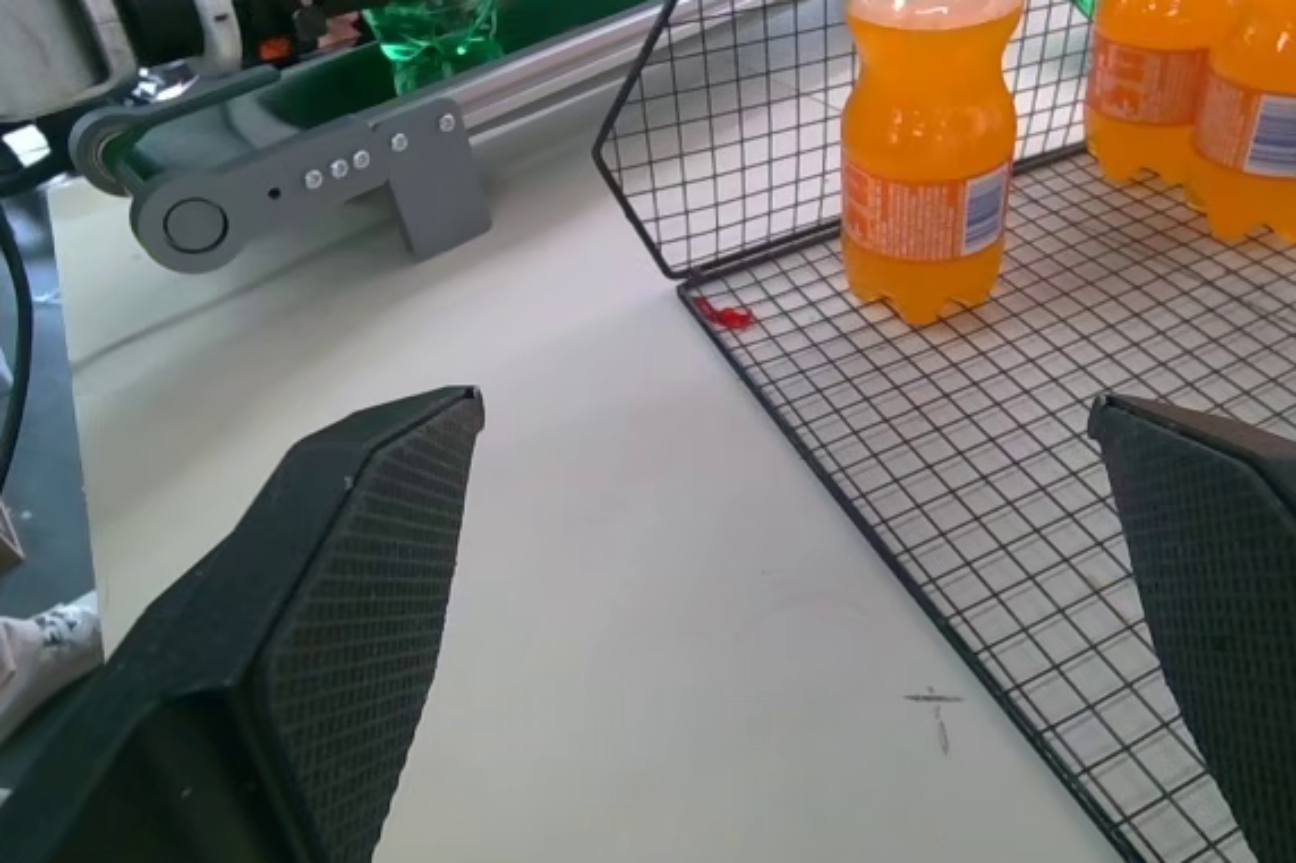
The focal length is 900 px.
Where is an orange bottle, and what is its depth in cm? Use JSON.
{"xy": [930, 89], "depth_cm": 29.1}
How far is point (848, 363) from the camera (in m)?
0.339
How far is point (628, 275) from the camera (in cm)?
39.9
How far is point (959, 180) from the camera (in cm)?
30.6
